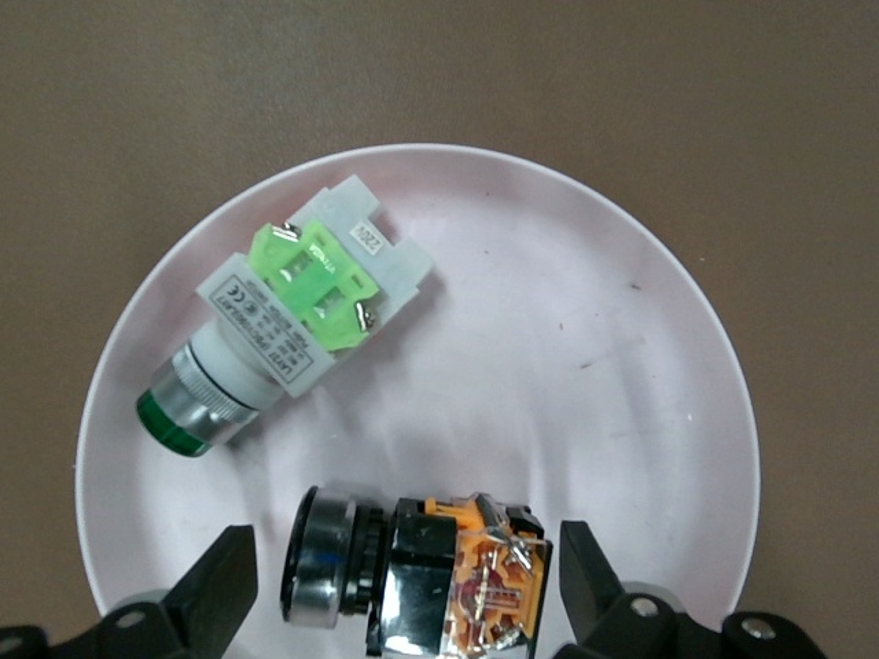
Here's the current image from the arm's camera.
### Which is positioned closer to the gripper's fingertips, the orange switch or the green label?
the orange switch

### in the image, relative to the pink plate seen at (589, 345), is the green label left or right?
left

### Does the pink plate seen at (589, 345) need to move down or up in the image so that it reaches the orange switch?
down

